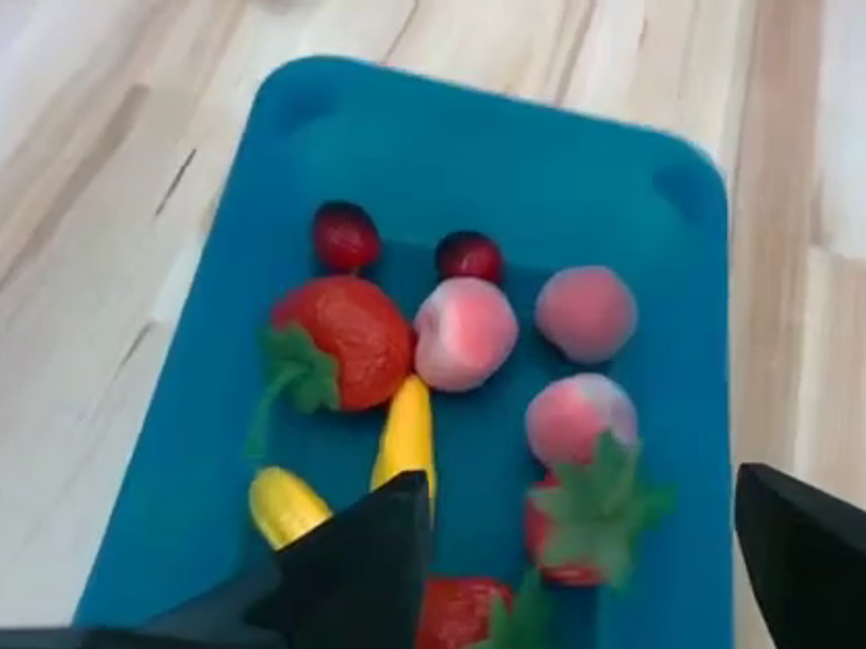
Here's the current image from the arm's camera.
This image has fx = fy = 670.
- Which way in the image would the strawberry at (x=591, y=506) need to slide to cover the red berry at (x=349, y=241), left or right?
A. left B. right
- A
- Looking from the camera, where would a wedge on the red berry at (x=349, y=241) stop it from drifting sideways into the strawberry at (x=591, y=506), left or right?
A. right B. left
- A
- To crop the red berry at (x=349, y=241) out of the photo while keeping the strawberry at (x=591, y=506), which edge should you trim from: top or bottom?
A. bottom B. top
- B
